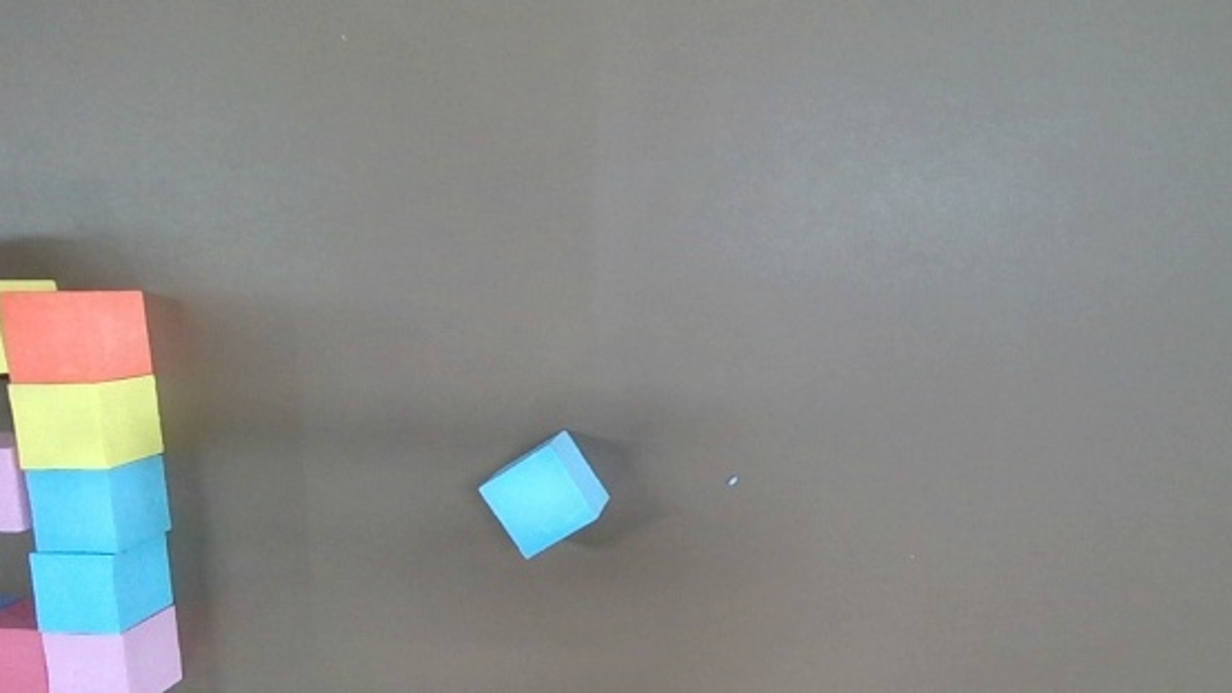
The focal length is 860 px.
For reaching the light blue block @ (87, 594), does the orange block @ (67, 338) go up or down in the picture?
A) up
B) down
B)

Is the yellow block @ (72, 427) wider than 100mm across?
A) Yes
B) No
B)

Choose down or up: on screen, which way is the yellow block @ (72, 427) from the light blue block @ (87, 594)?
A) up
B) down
A)

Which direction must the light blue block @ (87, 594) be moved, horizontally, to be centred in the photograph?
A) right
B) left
A)

